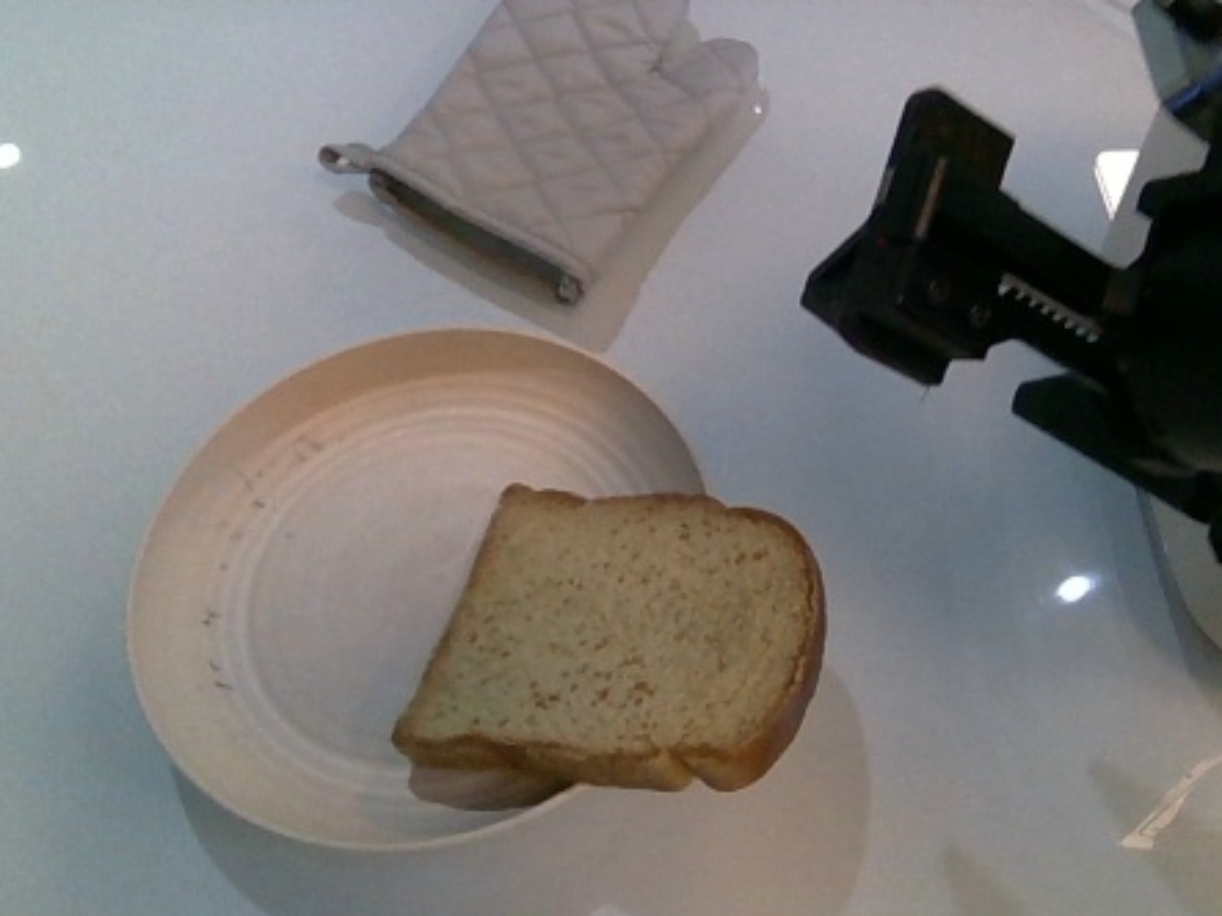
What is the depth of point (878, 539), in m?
0.479
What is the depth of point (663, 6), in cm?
67.3
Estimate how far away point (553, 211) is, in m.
0.539
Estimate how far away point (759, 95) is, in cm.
62.0
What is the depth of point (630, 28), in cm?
65.5
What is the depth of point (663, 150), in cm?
58.0
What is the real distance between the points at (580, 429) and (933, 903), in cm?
23.8
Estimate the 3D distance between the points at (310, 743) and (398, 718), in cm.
4.2
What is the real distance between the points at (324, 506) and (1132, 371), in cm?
34.4
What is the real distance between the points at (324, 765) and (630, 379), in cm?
20.2
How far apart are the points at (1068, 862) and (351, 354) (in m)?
0.380
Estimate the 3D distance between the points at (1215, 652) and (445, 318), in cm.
37.0
